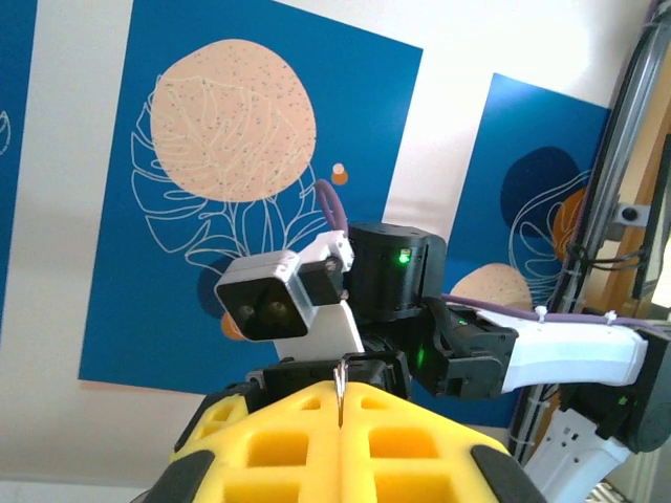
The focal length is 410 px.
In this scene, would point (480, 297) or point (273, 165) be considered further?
point (480, 297)

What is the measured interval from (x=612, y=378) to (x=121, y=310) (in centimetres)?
63.9

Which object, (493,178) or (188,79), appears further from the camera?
(493,178)

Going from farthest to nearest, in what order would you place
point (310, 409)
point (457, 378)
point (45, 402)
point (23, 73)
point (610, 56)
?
point (610, 56) → point (45, 402) → point (23, 73) → point (457, 378) → point (310, 409)

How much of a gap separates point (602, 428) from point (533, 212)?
40.2cm

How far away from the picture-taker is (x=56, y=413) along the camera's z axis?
0.638 metres

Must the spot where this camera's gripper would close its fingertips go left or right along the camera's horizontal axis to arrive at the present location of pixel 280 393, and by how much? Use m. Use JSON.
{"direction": "left", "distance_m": 0.032}

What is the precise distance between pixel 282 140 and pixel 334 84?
0.382 feet

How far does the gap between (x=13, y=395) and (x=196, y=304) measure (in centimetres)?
30.6

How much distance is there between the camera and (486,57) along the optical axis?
2.149 ft

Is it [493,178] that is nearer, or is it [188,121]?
[188,121]

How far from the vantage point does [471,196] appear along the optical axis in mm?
694

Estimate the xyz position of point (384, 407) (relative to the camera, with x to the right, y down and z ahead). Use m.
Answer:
(0.009, 0.030, 0.078)

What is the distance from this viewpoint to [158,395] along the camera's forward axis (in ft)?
2.172

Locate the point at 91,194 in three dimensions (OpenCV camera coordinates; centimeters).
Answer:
(-35.2, -8.1, 58.9)

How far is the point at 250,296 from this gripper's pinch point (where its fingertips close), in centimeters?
12.0

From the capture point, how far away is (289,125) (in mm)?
620

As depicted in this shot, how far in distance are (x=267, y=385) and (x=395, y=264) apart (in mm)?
111

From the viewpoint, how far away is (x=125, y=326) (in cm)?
63.2

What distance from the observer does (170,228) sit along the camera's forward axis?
617mm

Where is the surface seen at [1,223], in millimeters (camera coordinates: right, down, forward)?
(-471, -38, 574)

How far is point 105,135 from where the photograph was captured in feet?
1.894

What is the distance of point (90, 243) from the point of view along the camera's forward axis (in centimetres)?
60.1

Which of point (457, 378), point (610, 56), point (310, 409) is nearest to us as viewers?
point (310, 409)

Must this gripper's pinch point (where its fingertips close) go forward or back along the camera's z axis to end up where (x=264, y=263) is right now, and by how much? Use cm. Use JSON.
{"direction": "forward", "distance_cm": 11.2}

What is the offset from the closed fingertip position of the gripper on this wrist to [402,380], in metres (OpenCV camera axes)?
(0.033, 0.033, 0.121)

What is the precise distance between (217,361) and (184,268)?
0.529 feet
